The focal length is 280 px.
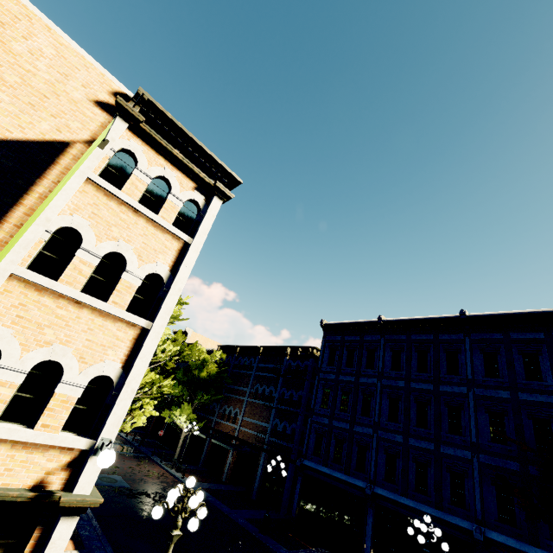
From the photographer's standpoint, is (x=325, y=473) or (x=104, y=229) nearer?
(x=104, y=229)

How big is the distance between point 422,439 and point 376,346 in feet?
19.6

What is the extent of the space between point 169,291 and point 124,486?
17.0 m

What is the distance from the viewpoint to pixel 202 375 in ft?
84.4

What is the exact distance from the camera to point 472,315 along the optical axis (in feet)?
51.3

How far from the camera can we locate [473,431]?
13.6m

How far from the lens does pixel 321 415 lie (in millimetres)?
19547

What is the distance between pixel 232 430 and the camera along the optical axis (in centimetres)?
2622

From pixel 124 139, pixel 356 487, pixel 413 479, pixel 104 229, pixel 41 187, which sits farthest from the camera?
pixel 356 487

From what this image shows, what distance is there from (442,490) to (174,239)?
665 inches

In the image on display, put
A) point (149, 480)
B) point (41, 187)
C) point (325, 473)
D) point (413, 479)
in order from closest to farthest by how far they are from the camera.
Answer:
1. point (41, 187)
2. point (413, 479)
3. point (325, 473)
4. point (149, 480)

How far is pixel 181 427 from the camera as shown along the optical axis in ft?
81.4

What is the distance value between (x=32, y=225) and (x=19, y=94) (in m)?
2.73

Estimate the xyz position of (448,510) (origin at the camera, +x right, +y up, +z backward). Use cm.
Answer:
(809, -1097, -1298)

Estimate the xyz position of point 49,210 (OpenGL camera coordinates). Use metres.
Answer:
(-4.51, 1.32, -5.50)

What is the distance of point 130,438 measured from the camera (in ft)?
98.7

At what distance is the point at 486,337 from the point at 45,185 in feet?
64.3

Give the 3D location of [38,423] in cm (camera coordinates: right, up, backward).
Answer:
(-430, -266, -500)

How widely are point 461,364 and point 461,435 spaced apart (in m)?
3.64

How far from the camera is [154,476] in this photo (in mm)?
20141

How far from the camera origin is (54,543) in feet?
15.7

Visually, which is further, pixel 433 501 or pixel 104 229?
pixel 433 501

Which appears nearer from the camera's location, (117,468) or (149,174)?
(149,174)
